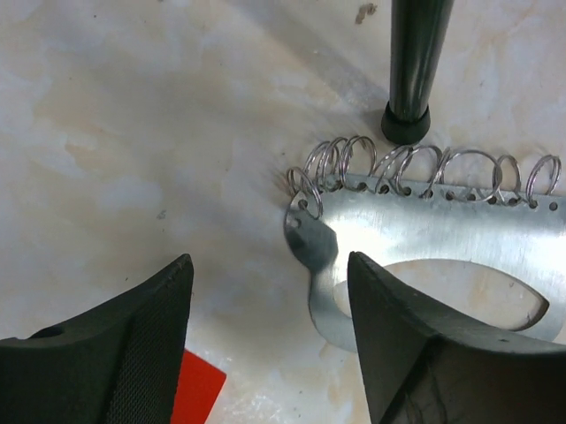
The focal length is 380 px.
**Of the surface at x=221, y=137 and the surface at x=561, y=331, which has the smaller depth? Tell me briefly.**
Going with the surface at x=221, y=137.

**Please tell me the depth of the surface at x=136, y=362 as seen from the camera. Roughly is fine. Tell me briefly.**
About 8 cm from the camera.

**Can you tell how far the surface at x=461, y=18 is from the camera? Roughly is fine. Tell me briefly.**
Looks like 17 cm.

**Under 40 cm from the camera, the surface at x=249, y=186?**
Yep

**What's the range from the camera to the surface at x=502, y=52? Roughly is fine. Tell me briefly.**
Looks like 17 cm.

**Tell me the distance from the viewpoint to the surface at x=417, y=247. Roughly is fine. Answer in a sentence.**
The depth is 17 cm.

